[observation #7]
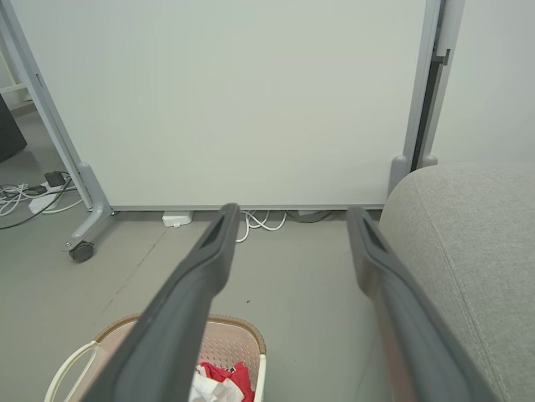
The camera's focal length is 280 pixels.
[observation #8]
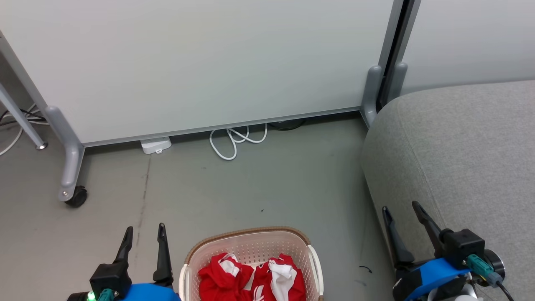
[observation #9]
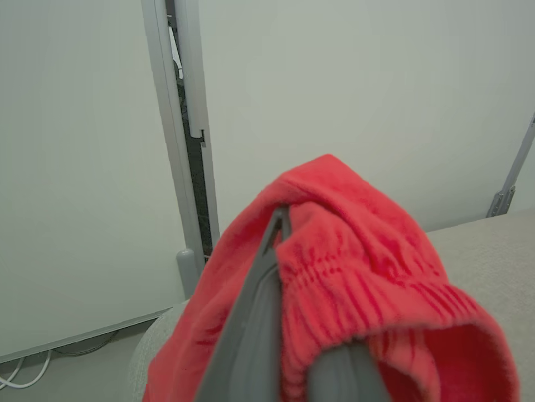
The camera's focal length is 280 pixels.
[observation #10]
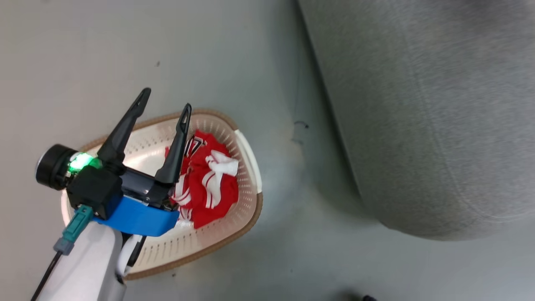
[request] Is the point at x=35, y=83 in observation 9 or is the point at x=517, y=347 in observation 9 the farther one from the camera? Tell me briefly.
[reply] It would be the point at x=35, y=83 in observation 9.
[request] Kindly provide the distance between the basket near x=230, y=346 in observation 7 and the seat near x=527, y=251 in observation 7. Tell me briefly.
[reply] Around 0.454 m, point to point.
